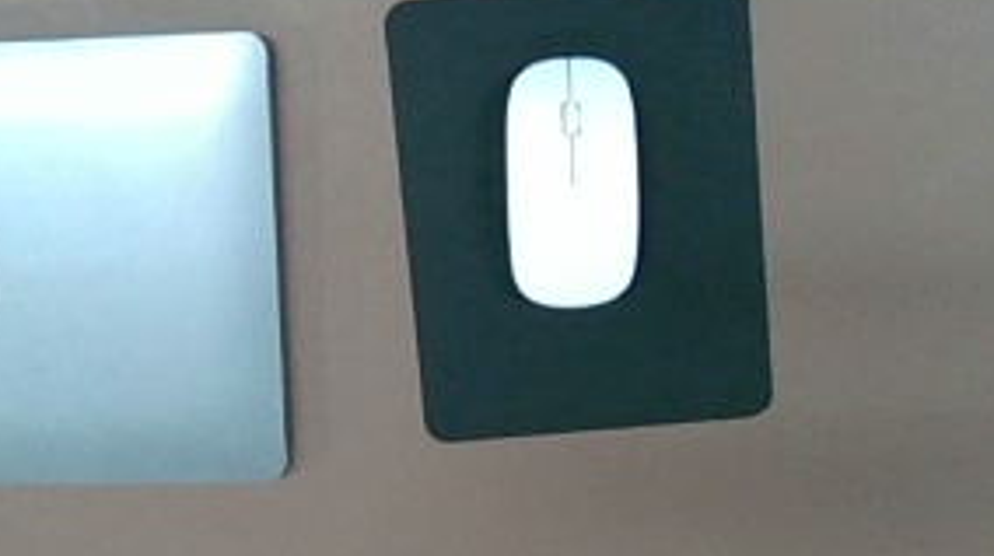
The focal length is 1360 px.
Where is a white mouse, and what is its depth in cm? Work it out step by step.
Pixel: (568, 110)
Opposite edges: (566, 57), (577, 305)
Size in pixels = √((577 - 566)² + (305 - 57)²) = 248 px
Actual size ≈ 11.1 cm
Depth = focal length · actual size / size in pixels = 1360 · 11.1 / 248 = 60.9 cm
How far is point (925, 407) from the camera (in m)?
0.639
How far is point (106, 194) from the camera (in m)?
0.636
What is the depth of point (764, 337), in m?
0.638
